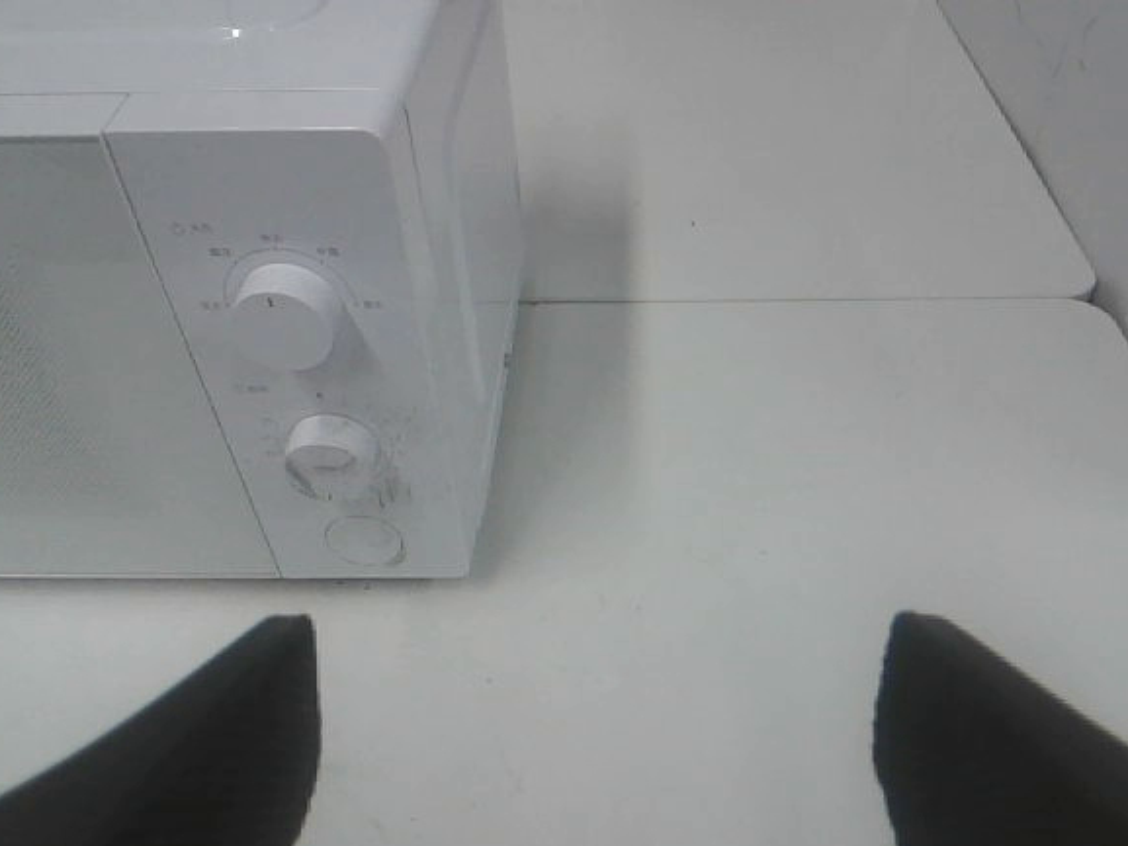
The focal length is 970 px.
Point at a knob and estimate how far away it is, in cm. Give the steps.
Location: (288, 313)
Edges: (268, 364), (305, 267)
Span in pixels = sqrt((305 - 268)^2 + (364 - 267)^2) = 104 px
True span: about 3.9 cm
Distance = focal length * true span / span in pixels = 970 * 3.9 / 104 = 36.4 cm
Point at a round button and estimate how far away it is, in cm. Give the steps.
Location: (366, 542)
Edges: (327, 541), (401, 541)
Span in pixels = 401 - 327 = 74 px
True span: about 3.5 cm
Distance = focal length * true span / span in pixels = 970 * 3.5 / 74 = 45.9 cm
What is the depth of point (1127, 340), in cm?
61.9
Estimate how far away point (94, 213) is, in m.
0.335
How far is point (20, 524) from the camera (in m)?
0.455
